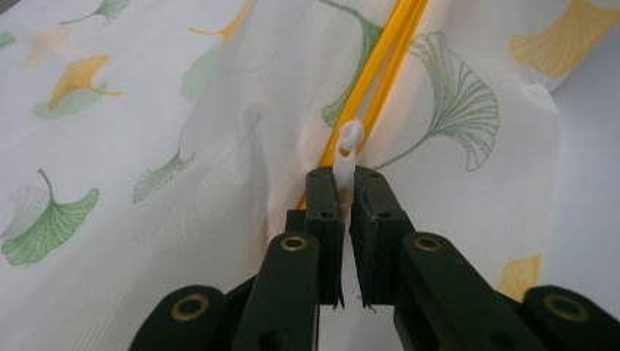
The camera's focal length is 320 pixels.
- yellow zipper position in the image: [379, 53]
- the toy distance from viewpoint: not in frame
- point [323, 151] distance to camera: 106 mm
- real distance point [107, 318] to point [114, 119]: 123 mm
